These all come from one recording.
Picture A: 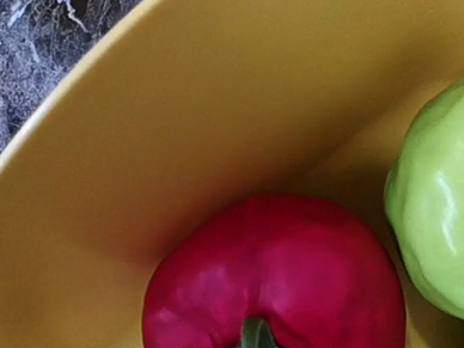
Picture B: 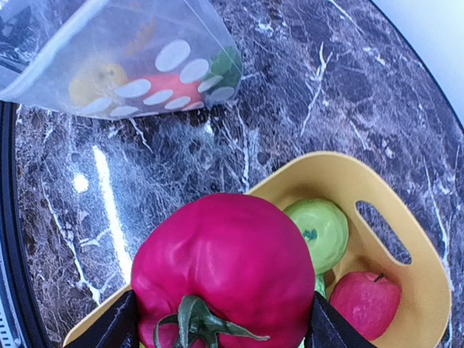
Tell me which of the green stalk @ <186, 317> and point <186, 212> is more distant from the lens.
Point <186, 212>.

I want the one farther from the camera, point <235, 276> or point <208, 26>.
Point <208, 26>.

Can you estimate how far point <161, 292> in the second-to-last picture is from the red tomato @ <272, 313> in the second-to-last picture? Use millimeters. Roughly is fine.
29 millimeters.

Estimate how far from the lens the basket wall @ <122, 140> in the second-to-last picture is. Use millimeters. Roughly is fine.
67 millimeters.

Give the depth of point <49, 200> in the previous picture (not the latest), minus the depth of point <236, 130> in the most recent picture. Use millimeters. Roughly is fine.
-252 millimeters.

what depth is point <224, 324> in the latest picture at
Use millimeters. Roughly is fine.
67 millimeters.

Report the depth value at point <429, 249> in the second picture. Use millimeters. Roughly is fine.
161 millimeters.

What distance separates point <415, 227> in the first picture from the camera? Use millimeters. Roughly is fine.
89 millimeters.

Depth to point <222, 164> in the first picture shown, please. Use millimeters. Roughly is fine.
95 millimeters.

